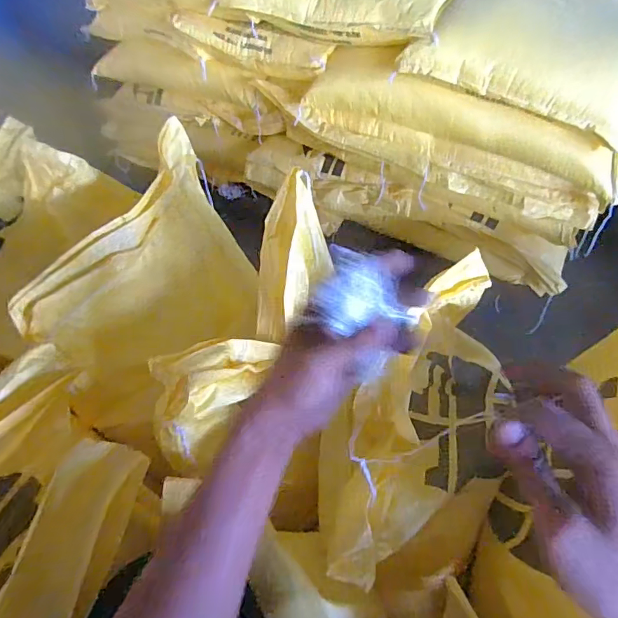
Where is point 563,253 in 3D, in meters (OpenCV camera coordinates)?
(0.504, -0.112, 0.901)

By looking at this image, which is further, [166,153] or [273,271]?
[166,153]

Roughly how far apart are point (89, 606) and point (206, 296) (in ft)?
1.409

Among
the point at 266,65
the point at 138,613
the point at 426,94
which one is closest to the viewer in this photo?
the point at 138,613

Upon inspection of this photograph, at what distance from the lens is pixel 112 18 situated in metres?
1.150

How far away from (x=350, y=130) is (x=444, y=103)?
0.205m

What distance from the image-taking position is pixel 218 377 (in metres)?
0.502

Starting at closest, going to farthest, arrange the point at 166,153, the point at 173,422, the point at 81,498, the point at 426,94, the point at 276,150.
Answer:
the point at 81,498
the point at 173,422
the point at 166,153
the point at 426,94
the point at 276,150

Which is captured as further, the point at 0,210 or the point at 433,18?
the point at 0,210

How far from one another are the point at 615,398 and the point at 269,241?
424 millimetres

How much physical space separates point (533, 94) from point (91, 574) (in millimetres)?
815

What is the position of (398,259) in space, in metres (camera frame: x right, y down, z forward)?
(0.067, -0.038, 0.345)

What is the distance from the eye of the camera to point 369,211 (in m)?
1.072

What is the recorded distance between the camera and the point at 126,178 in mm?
1365

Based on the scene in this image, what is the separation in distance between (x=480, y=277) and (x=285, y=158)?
28.90 inches

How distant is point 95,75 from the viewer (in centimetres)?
122.7

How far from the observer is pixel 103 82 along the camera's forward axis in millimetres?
1240

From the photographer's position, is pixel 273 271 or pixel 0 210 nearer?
pixel 273 271

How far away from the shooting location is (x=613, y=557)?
22.8 cm

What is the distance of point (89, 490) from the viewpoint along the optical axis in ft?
1.347

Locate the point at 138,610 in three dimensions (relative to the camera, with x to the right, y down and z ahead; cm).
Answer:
(-10.4, 18.5, 30.9)

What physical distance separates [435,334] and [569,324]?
1468 millimetres

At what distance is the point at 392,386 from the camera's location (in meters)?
0.517
